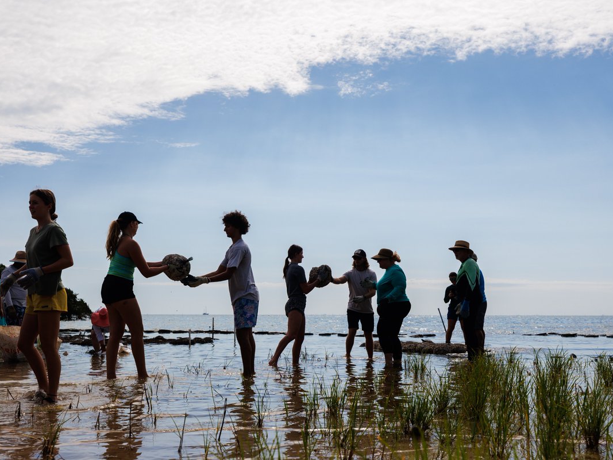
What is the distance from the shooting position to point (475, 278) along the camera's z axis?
8.93 m

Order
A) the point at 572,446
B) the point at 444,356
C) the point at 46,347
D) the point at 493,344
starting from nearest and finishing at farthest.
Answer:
the point at 572,446 < the point at 46,347 < the point at 444,356 < the point at 493,344

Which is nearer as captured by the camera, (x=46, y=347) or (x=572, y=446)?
(x=572, y=446)

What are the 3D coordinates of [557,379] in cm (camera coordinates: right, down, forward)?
(201, 120, 482)

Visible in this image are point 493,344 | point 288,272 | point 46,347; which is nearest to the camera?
point 46,347

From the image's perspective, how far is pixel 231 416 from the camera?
493cm

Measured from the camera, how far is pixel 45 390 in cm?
555

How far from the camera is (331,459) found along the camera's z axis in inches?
124

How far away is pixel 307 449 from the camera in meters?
3.11

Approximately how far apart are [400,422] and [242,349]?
3921 millimetres

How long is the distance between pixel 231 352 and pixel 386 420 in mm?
11591

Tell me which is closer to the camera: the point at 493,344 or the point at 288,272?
the point at 288,272

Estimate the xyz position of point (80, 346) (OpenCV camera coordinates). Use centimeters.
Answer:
(-683, 352, 1806)

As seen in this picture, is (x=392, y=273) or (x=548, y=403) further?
(x=392, y=273)

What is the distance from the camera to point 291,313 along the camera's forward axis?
9233 millimetres

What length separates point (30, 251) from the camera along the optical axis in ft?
18.0

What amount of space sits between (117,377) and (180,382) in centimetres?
99

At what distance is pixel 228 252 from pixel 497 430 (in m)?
4.56

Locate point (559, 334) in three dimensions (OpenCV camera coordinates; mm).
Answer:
(16908, 6966, 40072)

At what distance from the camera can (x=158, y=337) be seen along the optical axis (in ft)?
76.0

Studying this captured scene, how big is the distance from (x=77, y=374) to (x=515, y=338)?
2596cm

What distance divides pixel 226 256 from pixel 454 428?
13.9 feet

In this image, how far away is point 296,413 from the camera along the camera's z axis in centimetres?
503
